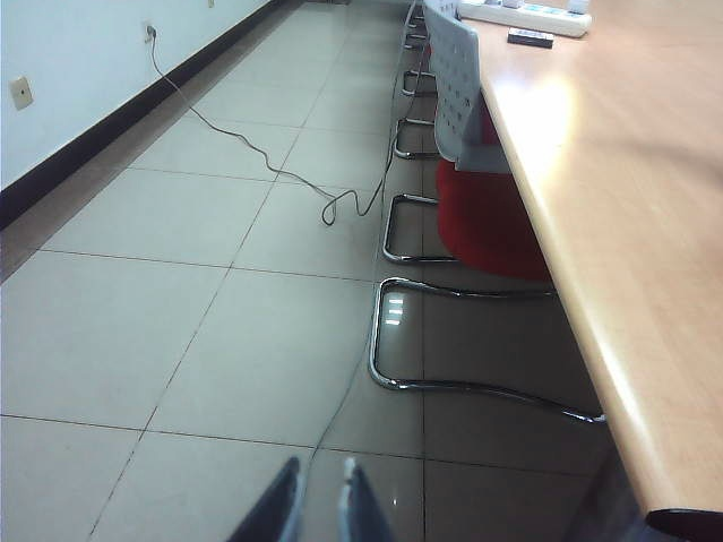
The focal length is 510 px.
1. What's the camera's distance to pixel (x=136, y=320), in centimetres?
About 142.7 cm
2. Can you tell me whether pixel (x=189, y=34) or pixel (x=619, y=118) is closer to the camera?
Pixel (x=619, y=118)
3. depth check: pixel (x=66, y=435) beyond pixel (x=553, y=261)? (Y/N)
Y
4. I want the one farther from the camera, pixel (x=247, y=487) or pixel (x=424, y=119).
Pixel (x=424, y=119)
